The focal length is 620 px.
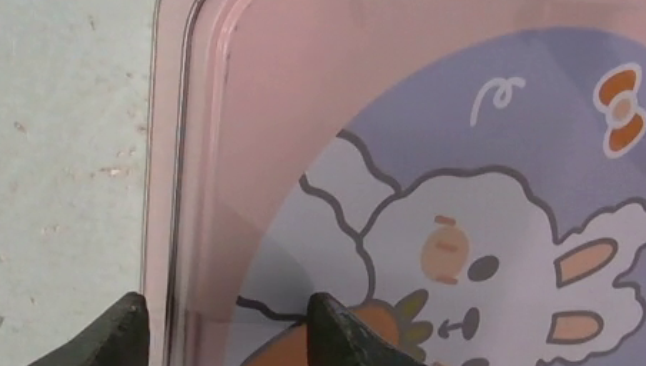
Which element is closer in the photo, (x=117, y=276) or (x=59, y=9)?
(x=59, y=9)

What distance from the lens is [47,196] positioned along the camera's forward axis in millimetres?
173

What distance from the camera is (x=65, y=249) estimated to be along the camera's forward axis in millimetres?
180

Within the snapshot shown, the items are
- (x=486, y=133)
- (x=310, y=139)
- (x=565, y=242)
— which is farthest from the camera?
(x=565, y=242)

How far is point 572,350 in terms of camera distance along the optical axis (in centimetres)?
19.5

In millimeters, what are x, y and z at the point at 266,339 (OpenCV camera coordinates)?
(-14, 38, 146)

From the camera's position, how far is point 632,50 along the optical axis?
0.550ft

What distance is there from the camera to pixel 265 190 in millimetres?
133

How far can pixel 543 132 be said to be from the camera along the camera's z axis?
164mm

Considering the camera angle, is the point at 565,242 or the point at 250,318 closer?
the point at 250,318

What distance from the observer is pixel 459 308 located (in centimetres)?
17.1

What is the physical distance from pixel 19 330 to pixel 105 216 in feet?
0.150

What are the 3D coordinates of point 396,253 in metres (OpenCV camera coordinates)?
(0.018, 0.018, 0.156)

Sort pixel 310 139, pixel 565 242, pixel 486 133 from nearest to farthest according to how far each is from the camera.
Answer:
pixel 310 139 → pixel 486 133 → pixel 565 242

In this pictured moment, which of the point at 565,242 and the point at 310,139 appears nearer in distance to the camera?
the point at 310,139

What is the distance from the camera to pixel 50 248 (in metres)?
0.178

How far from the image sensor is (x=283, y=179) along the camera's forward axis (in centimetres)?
13.4

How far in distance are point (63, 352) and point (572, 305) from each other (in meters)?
0.147

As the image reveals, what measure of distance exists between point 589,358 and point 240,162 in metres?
0.135

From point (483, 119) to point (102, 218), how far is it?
0.112 metres

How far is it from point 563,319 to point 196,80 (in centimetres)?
13.1

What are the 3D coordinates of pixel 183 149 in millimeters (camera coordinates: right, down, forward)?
(-30, -7, 131)

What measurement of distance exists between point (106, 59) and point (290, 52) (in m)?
0.073
